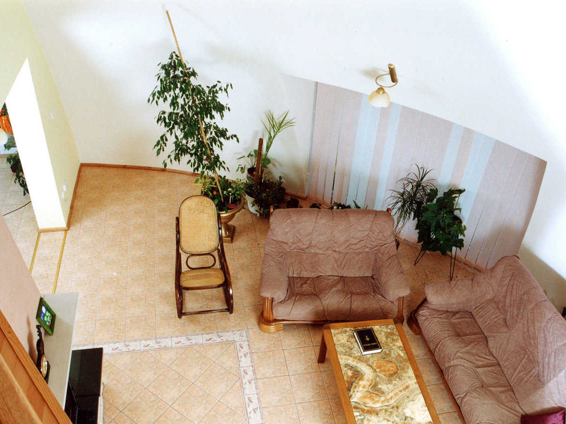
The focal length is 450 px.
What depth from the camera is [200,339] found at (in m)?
4.95

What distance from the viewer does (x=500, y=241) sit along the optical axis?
5.48 m

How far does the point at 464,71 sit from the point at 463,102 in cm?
51

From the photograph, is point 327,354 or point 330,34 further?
point 327,354

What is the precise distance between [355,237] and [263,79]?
2.58m

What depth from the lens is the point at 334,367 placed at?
417cm

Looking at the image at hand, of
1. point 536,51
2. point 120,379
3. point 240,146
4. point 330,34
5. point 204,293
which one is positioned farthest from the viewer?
point 240,146

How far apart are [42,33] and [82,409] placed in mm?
4760

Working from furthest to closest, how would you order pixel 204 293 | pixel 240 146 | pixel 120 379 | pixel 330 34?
pixel 240 146 → pixel 204 293 → pixel 120 379 → pixel 330 34

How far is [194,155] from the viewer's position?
5.84 m

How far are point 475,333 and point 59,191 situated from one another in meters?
5.48

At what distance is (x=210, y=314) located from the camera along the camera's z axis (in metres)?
5.24

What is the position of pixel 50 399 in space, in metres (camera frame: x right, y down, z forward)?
(-0.52, 0.42, 1.00)

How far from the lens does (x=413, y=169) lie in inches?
232

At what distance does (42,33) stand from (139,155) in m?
2.29

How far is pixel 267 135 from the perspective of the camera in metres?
6.71

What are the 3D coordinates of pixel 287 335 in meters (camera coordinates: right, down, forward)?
(0.05, 1.40, 5.02)

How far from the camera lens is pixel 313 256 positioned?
5.22 m

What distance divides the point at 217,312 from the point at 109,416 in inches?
60.4

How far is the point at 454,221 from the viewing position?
536 centimetres

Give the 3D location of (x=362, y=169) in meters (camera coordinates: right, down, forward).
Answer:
(1.12, -0.59, 6.30)

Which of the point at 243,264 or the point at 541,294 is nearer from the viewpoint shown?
the point at 541,294

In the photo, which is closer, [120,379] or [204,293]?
[120,379]
